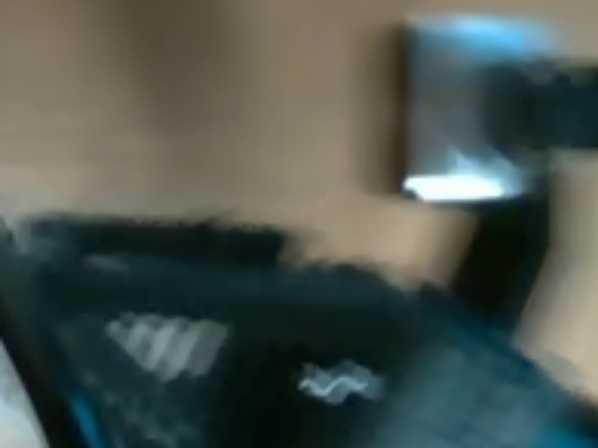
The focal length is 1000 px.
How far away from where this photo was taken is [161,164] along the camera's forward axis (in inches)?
21.07

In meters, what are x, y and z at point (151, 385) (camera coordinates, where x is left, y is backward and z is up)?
(0.028, -0.187, -0.031)

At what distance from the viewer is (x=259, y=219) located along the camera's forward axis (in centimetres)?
70.0

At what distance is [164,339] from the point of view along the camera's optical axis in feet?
0.621

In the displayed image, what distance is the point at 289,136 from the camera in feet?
2.361

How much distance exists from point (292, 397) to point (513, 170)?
70mm

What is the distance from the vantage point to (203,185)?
59.4 cm

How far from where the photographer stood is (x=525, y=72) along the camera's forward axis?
221mm

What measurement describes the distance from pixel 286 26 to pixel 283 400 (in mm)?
492

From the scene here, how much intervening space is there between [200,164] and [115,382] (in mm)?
409

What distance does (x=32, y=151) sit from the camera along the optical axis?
41.7 cm

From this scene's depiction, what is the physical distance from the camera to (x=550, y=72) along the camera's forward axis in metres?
0.223

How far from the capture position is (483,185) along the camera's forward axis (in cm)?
21.8

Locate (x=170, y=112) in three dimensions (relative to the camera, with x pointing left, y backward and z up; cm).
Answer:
(7.0, -53.1, 6.0)

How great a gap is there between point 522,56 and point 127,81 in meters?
0.291

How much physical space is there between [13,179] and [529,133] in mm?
253

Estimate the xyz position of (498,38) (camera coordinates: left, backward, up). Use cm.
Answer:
(-4.0, -21.9, 3.9)
